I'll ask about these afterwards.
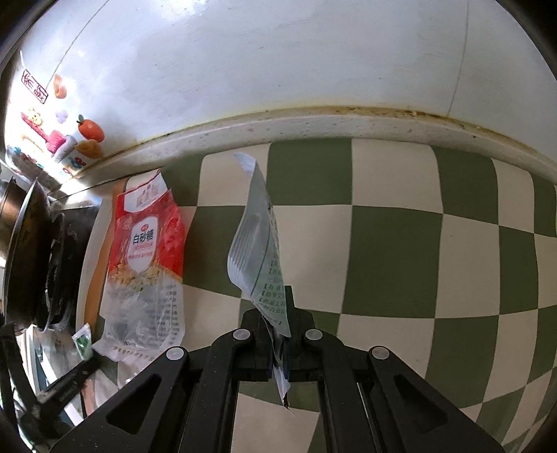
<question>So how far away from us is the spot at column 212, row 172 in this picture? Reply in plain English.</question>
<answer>About 9.3 inches.</answer>
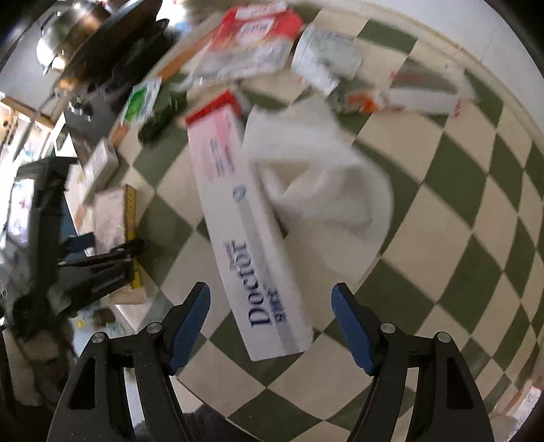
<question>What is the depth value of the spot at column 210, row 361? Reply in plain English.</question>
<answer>About 7.4 inches from the camera.</answer>
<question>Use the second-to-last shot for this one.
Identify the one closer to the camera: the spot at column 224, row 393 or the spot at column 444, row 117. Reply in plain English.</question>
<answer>The spot at column 224, row 393 is nearer the lens.</answer>
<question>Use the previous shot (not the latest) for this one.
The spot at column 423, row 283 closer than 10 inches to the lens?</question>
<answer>yes</answer>
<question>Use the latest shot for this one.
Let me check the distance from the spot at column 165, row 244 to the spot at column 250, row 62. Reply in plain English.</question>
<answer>Somewhere around 10.3 inches.</answer>
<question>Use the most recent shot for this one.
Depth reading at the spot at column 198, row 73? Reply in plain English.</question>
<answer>It's about 9.5 inches away.</answer>
